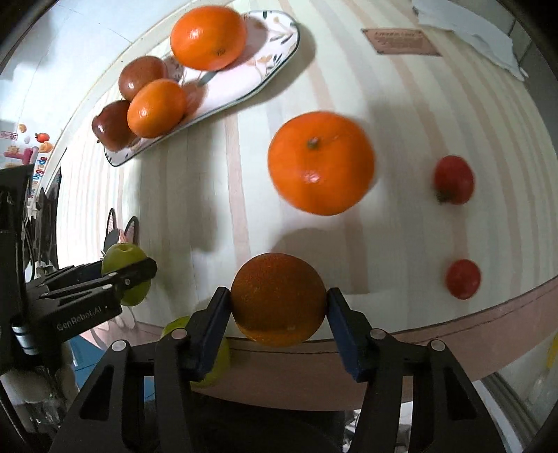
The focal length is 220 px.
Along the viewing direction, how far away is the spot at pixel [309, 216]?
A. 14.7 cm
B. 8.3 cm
A. 14.7 cm
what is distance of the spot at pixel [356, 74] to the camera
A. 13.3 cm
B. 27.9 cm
A. 13.3 cm
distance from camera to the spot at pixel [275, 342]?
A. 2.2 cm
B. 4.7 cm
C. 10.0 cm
C. 10.0 cm
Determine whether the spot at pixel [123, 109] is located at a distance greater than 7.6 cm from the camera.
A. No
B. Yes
B. Yes
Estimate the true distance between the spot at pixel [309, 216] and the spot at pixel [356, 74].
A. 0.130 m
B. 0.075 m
A. 0.130 m
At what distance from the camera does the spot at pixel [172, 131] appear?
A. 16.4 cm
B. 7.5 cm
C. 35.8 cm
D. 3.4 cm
A. 16.4 cm
